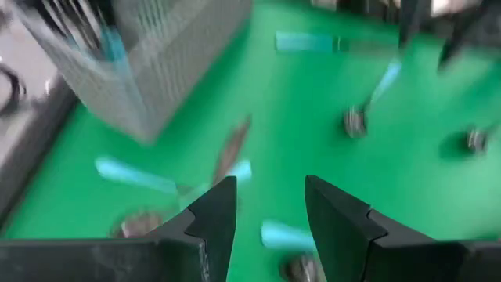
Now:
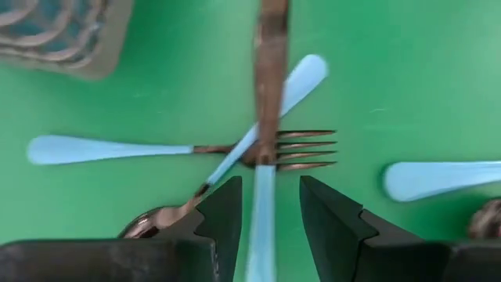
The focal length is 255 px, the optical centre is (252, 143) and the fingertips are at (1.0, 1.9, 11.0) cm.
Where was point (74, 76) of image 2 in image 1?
[136, 141]
